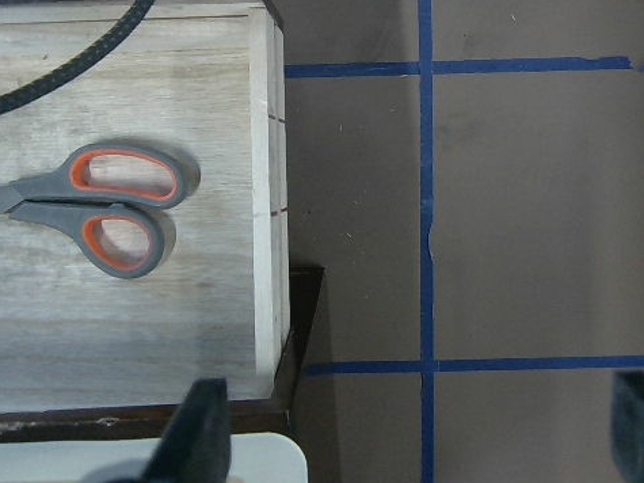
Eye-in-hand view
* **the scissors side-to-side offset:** 0.18 m to the left
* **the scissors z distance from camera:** 0.36 m
